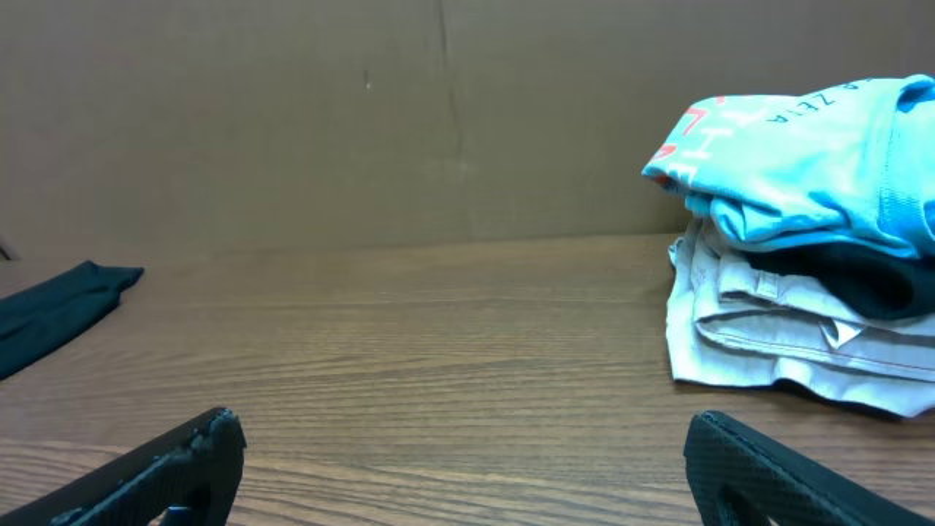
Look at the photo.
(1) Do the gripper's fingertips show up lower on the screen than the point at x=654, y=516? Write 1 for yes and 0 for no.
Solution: 0.
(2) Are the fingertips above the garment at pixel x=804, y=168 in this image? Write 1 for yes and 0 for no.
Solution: 0.
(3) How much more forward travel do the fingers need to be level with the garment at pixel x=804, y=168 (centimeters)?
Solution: Around 22.8 centimeters to go.
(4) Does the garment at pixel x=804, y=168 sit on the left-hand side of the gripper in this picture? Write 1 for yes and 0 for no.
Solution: 0
